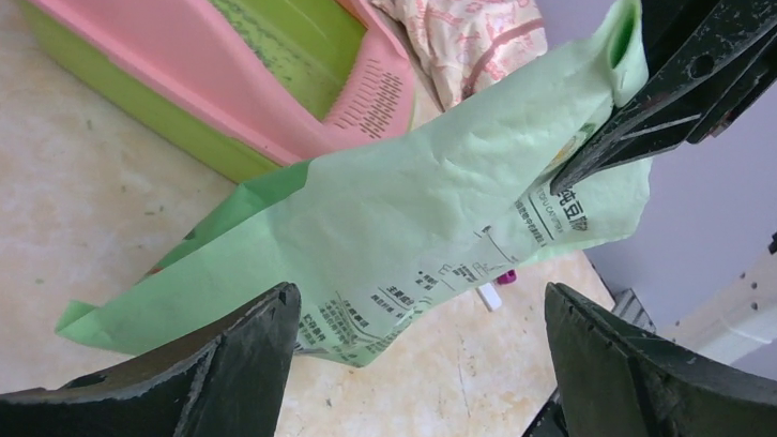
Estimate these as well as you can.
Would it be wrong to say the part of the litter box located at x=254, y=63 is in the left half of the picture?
No

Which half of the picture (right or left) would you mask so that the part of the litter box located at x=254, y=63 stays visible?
Right

